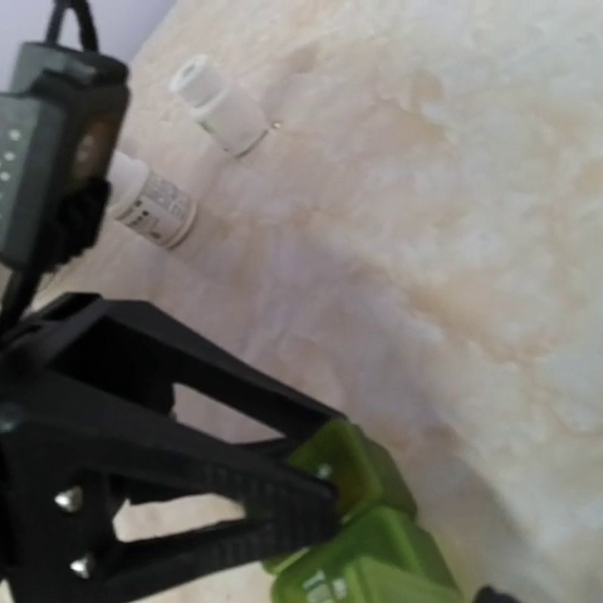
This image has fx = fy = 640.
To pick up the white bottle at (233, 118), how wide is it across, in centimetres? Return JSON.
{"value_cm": 2.8}

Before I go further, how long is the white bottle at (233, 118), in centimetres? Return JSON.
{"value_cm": 5.5}

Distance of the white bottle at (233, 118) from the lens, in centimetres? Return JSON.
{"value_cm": 32.1}

